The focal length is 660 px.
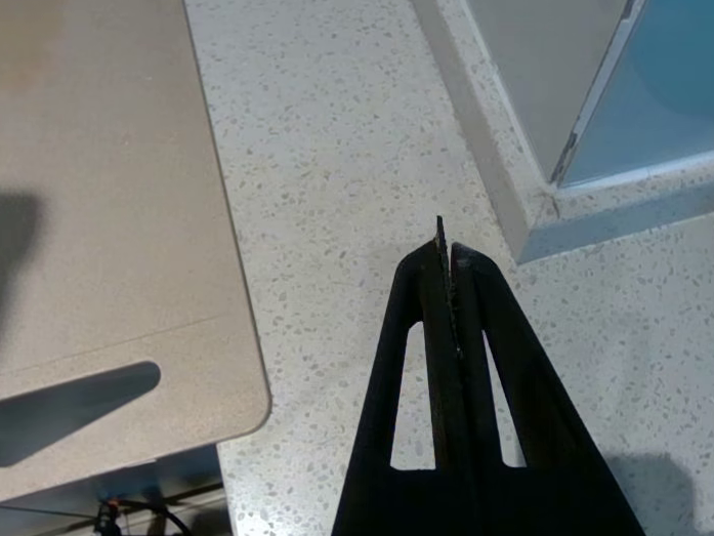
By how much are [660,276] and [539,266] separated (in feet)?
0.201

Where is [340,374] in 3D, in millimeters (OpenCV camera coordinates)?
(-7, 51, 311)

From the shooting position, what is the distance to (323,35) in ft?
1.234

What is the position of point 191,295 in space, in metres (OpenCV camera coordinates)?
(-0.081, 0.014, 0.325)

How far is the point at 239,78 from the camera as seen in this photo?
0.367 metres

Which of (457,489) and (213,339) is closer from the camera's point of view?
(457,489)

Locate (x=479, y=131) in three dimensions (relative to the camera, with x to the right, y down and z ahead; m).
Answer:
(0.063, -0.069, 0.335)

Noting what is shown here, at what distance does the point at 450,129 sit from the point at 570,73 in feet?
0.332

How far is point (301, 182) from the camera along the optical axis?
1.140 feet

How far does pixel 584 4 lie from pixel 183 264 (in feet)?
0.704

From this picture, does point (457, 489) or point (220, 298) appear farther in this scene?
point (220, 298)

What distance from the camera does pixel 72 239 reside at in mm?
336

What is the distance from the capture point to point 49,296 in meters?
0.328

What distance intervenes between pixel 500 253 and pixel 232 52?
18.6 cm

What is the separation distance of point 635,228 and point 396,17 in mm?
180

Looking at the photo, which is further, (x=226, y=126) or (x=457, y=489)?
(x=226, y=126)

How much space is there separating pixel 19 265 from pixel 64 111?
0.285 ft

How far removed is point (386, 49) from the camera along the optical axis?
0.375 metres

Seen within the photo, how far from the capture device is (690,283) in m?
0.323

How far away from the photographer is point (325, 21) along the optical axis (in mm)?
379

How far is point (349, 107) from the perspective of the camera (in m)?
0.362
